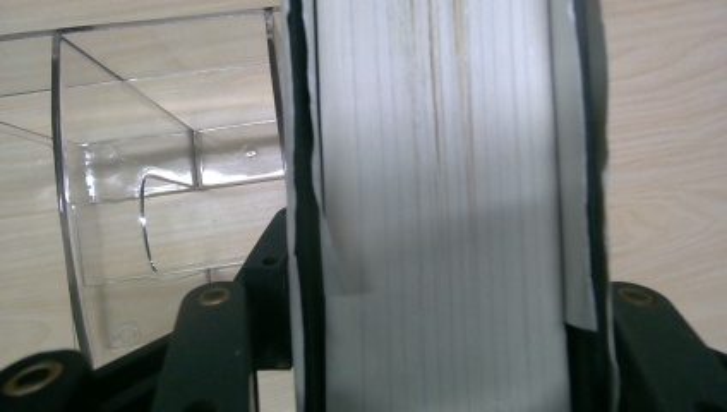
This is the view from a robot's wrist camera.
checking depth order, the point at (482,313) or the point at (81,19) nearer the camera?
1) the point at (81,19)
2) the point at (482,313)
2) the point at (482,313)
checking depth order, the point at (525,371) or the point at (93,181) nearer the camera?
1) the point at (93,181)
2) the point at (525,371)
2) the point at (525,371)
checking depth order, the point at (691,191) or the point at (390,246) nearer the camera?
1) the point at (390,246)
2) the point at (691,191)
1) the point at (390,246)
the depth at the point at (434,361)?
1) 4.3 centimetres
2) 6.2 centimetres
3) 12.6 centimetres
4) 8.8 centimetres
2) 6.2 centimetres
